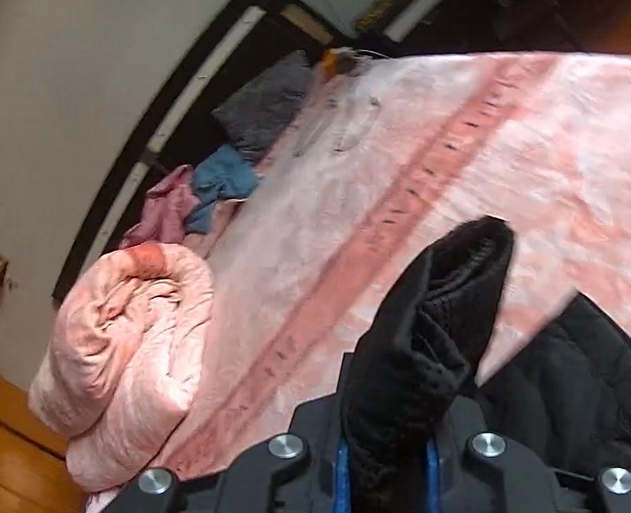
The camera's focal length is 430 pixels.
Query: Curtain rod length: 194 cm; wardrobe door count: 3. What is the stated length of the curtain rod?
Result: 194 cm
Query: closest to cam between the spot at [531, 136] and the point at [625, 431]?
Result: The point at [625, 431].
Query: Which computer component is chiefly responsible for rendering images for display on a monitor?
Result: The graphics processing unit (GPU)
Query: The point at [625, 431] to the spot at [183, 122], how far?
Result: 1.96m.
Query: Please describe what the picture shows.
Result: A gripper holds a piece of black fabric above a bed with a pink and white patterned cover, with a rolled pink blanket on the left and a dark grey pillow near the headboard.
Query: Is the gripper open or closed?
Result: The gripper is closed around a piece of black fabric.
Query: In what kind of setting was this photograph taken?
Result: A bedroom, over a bed
